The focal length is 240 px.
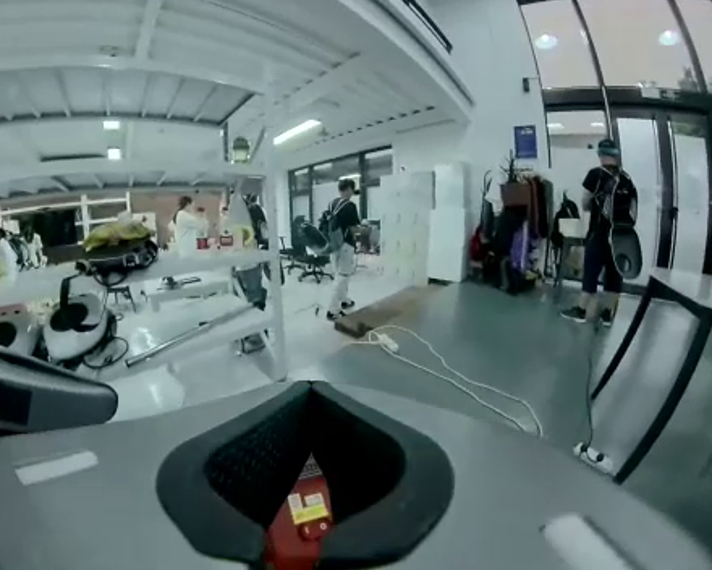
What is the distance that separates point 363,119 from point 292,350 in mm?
3974

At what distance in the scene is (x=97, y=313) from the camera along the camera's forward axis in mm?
703

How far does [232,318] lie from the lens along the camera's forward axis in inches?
47.90

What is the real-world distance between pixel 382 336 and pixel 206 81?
1.903 meters

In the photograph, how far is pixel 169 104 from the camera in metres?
0.868

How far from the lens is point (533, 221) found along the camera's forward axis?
106.99 inches

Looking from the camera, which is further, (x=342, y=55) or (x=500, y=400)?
(x=342, y=55)

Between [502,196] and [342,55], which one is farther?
[502,196]

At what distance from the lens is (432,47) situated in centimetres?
183.8

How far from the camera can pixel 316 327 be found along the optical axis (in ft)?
8.679

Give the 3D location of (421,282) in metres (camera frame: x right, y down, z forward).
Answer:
(1.012, -0.030, 3.803)

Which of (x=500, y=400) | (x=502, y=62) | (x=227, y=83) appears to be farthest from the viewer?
(x=502, y=62)

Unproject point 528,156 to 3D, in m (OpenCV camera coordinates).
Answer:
(2.412, -1.660, 2.816)

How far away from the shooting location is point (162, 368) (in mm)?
1416

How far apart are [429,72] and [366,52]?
68.0 centimetres

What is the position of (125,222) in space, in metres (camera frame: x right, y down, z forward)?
(-0.855, -0.219, 0.654)

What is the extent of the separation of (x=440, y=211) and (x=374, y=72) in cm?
204.2

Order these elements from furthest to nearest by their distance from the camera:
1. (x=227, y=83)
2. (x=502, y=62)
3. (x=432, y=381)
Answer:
1. (x=502, y=62)
2. (x=432, y=381)
3. (x=227, y=83)

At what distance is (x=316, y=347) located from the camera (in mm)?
2244

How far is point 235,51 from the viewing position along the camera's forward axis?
5.127 feet

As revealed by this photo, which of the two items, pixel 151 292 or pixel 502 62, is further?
pixel 502 62

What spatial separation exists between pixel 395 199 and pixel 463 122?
163.1 centimetres

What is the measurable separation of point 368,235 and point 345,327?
9.525 ft
